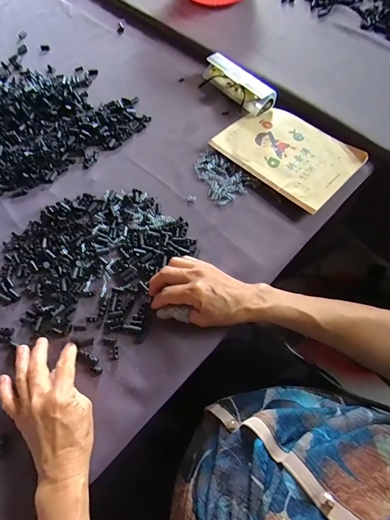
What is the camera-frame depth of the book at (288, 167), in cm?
48.6
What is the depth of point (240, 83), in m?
0.523
